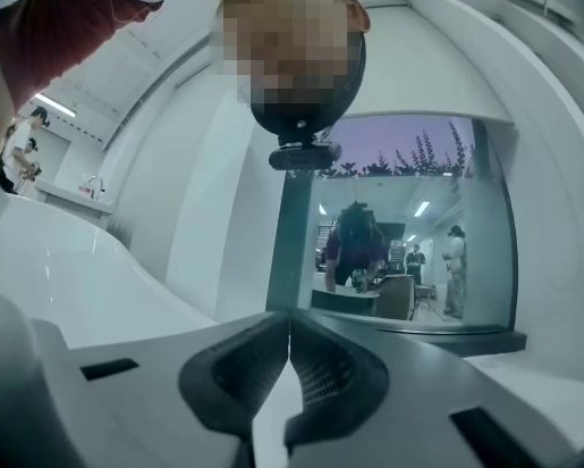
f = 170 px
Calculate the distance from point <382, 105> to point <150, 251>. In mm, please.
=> approximately 1366 mm
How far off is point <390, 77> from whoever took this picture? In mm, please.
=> approximately 413 mm
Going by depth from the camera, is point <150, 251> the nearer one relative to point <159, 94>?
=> yes
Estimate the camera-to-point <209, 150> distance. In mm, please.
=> approximately 425 mm
